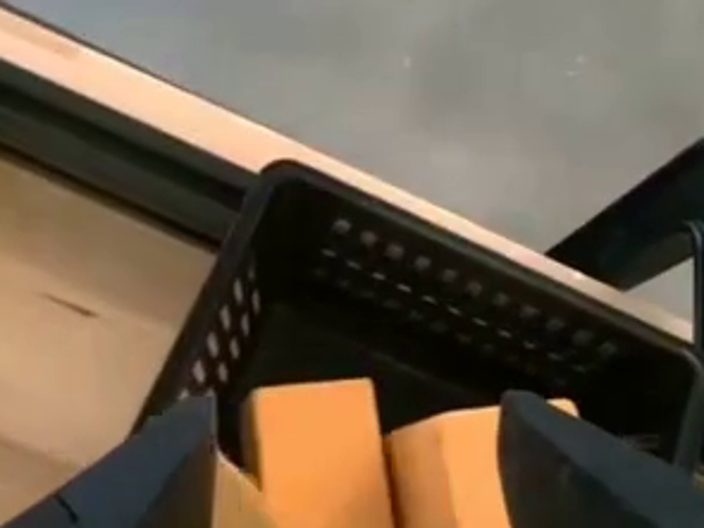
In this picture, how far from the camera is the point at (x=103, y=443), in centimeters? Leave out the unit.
19.6
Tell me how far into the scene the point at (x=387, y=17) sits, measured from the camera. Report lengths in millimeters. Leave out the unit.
1311
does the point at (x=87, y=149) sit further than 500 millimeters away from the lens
no
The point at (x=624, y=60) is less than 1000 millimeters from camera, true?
no
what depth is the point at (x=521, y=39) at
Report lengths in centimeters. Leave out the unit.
136.3
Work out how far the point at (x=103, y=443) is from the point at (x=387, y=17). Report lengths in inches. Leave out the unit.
47.6
